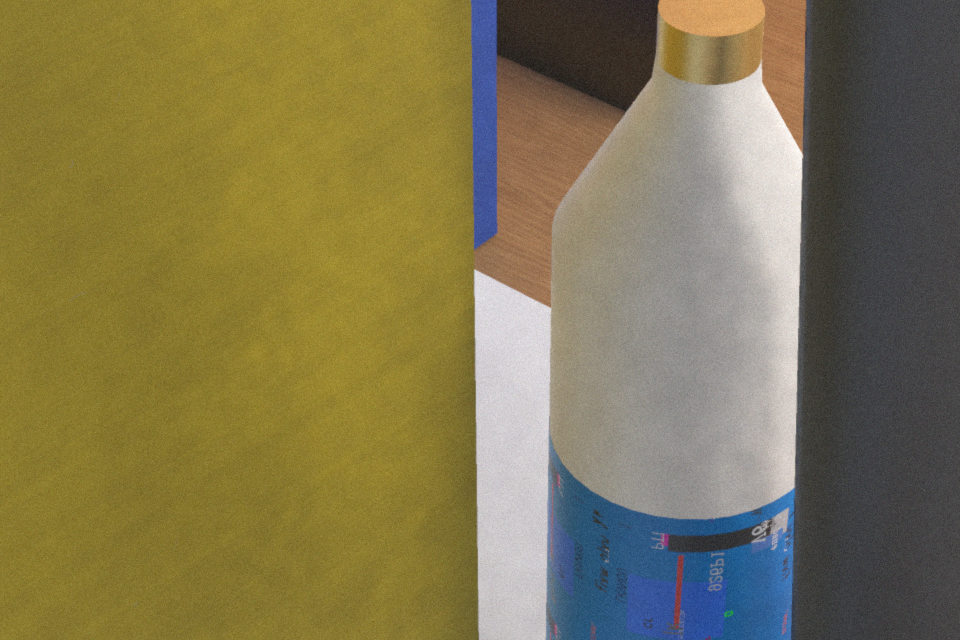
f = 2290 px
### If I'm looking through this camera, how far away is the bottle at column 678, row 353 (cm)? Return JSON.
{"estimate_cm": 66.6}

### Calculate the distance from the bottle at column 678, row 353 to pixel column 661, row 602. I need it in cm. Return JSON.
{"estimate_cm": 10.3}

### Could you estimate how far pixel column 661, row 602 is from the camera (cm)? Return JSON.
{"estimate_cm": 73.1}

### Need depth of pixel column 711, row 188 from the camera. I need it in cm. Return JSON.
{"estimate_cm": 65.1}

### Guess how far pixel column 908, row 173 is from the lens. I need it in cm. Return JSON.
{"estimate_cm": 49.1}

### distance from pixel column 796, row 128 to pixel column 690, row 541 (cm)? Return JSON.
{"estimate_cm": 157.8}

